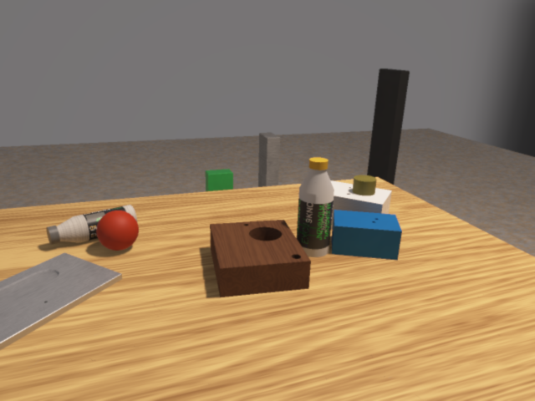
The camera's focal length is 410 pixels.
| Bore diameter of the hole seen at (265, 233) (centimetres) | 5.3 |
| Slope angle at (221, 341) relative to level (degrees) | 0 |
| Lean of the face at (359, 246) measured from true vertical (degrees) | 0 |
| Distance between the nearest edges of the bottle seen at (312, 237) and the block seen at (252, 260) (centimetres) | 1.5 |
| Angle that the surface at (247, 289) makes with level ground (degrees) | 90 |
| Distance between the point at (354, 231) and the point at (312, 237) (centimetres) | 7.2 |
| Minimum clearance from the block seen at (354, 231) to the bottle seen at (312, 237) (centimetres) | 0.5 |
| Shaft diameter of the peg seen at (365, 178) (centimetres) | 4.3 |
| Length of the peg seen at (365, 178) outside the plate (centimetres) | 2.8 |
